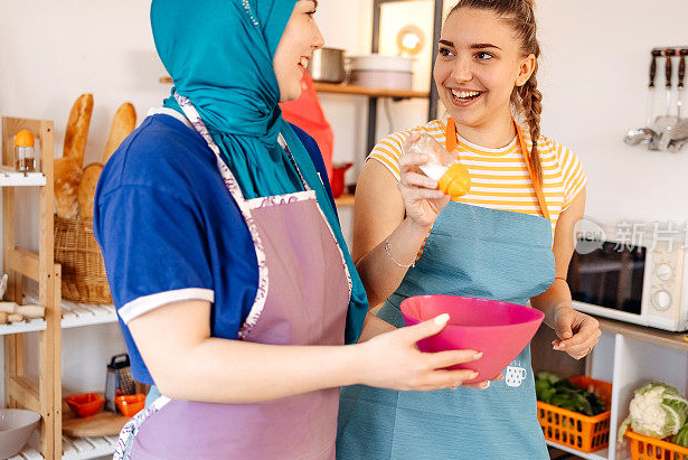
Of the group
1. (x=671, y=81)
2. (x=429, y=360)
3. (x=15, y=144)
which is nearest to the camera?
(x=429, y=360)

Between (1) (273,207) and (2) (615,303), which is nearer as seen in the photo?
(1) (273,207)

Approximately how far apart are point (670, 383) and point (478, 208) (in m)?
1.65

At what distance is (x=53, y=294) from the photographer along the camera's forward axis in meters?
2.41

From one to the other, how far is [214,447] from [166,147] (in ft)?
1.32

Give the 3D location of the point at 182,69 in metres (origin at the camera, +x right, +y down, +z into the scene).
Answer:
(-0.22, -0.22, 1.14)

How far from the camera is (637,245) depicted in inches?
105

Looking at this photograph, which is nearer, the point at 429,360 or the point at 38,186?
the point at 429,360

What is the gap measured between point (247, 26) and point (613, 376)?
2193 mm

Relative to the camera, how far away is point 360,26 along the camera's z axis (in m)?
3.53

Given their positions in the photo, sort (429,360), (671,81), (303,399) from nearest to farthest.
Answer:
(429,360) < (303,399) < (671,81)

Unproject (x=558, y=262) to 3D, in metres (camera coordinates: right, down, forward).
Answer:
(0.47, 0.07, 1.83)

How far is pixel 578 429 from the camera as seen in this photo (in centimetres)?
284

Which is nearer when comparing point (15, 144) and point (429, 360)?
point (429, 360)

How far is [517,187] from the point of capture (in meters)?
1.66

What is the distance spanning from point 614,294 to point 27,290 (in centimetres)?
194

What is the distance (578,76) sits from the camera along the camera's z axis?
3.14 metres

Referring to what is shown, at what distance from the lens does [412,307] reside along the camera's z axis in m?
1.20

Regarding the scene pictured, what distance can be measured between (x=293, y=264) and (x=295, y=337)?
100 millimetres

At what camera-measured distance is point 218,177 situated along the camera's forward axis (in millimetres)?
1093

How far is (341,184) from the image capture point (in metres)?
3.31

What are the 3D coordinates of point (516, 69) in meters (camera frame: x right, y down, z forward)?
(0.35, -0.32, 1.68)

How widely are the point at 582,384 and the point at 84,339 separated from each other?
5.86 ft
